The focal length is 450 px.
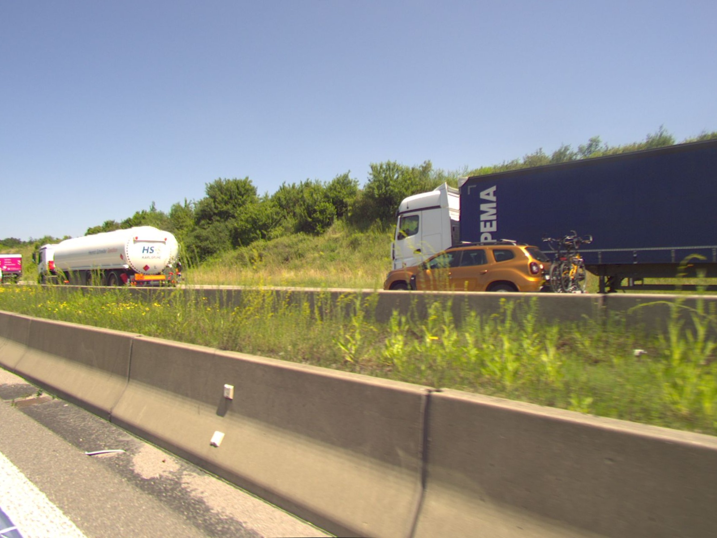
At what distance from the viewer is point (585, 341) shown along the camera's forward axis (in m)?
3.43

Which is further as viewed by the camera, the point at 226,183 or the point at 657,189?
the point at 226,183

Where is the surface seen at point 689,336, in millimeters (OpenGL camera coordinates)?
(2177, -429, -3126)

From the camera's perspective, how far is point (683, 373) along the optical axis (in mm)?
2450

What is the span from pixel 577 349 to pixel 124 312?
6.55 meters

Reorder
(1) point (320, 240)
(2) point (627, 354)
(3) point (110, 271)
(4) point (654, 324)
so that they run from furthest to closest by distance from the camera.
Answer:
(1) point (320, 240) > (3) point (110, 271) > (4) point (654, 324) > (2) point (627, 354)

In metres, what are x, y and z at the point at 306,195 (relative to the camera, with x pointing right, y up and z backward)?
(-5.23, 7.02, -43.86)

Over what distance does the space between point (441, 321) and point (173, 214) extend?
58367 millimetres

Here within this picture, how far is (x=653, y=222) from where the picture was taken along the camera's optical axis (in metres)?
11.9

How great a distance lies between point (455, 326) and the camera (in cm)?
365

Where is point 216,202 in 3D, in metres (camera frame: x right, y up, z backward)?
(-16.35, 7.34, -50.04)

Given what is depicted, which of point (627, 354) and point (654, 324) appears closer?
point (627, 354)

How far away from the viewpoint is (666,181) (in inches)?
462

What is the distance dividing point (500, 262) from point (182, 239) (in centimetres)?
871

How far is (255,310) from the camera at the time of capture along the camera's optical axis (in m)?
5.75

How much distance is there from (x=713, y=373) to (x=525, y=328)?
128 cm

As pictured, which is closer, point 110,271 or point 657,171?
point 657,171

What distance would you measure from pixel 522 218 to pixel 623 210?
2.52 meters

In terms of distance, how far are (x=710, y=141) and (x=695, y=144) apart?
0.91 feet

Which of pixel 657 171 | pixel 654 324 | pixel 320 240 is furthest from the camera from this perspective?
pixel 320 240

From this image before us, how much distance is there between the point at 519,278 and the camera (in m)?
10.1

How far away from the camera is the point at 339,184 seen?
4270 centimetres

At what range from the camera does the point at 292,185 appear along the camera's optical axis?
47874 mm
